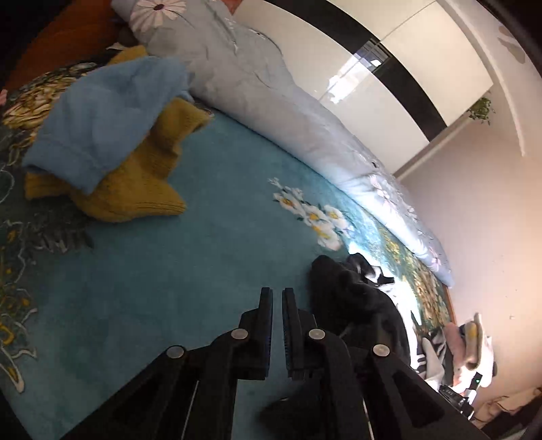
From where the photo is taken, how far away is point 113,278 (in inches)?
5.52

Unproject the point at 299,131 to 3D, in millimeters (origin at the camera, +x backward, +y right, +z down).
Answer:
(-471, 64, -267)

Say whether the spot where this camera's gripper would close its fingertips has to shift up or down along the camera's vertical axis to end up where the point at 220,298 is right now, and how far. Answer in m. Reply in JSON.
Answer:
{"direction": "down", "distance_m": 0.025}

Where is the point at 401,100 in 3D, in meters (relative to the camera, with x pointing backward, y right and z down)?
(-1.236, 1.075, -1.162)

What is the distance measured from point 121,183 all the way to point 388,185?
0.978m

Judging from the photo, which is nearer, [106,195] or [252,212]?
[106,195]

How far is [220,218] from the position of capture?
257 millimetres

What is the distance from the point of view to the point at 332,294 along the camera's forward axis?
0.814ft

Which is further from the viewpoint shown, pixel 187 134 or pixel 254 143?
pixel 254 143

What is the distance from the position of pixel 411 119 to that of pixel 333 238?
1790 mm

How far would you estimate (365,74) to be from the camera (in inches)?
45.19

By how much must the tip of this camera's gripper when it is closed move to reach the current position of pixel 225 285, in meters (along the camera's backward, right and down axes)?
(-0.080, -0.050, 0.015)

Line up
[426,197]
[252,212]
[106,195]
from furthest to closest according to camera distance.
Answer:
[426,197], [252,212], [106,195]

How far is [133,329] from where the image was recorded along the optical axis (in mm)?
130

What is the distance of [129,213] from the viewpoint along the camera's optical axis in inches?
6.39

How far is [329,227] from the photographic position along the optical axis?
41.0 centimetres

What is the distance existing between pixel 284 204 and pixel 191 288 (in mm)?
228

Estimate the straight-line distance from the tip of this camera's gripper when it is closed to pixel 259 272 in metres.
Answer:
0.119

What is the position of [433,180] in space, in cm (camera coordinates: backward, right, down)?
(-236.2, 238.1, -85.1)

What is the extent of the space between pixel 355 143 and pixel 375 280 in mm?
940

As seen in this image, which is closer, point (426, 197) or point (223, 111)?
point (223, 111)

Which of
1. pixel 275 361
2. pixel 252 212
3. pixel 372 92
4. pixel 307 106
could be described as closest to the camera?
pixel 275 361

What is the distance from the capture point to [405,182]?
2.836 m

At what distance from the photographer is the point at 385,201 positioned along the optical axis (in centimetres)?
60.1

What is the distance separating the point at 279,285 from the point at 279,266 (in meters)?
0.028

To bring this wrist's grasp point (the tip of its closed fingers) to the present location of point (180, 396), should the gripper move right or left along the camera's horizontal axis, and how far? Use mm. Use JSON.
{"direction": "left", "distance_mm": 30}

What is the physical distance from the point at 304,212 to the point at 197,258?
234mm
